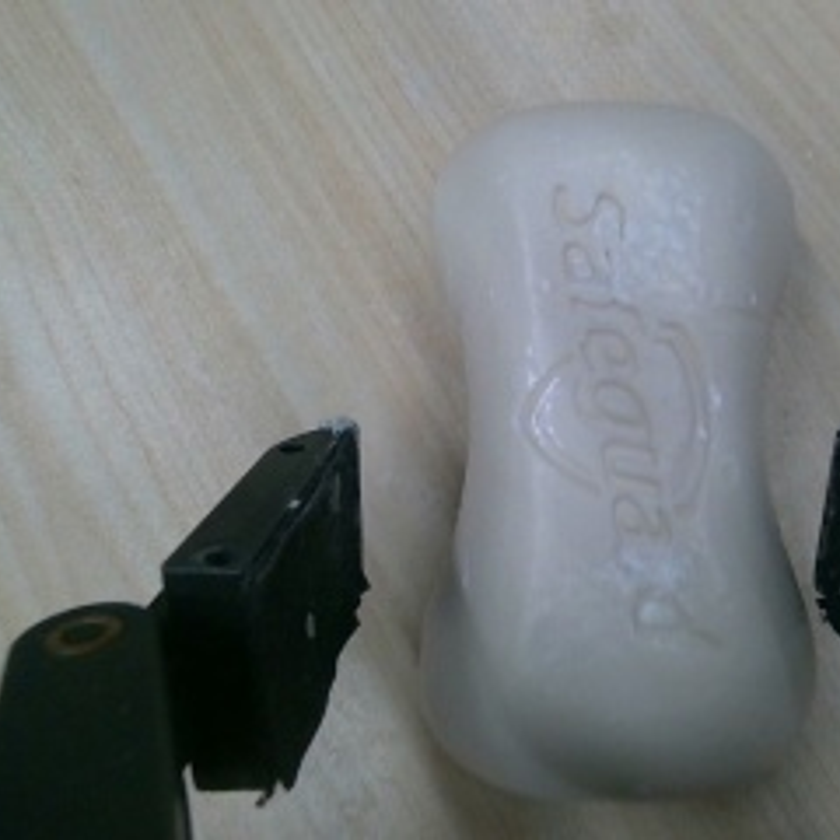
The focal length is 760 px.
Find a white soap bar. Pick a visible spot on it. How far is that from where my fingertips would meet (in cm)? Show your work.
Where the fingertips would meet: at (576, 463), depth ≈ 11.2 cm
White soap bar: at (617, 474), depth ≈ 9.2 cm
Forward = object depth - fingertip depth = 9.2 - 11.2 = -2.0 cm
Right of the fingertips ≈ 0.3 cm
Down from the fingertips ≈ 0.0 cm
Distance = √(forward² + right² + down²) = √((-2.0)² + 0.3² + 0.0²) = 2.0 cm
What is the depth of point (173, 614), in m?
0.064
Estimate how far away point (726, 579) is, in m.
0.090
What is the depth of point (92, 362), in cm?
12.4
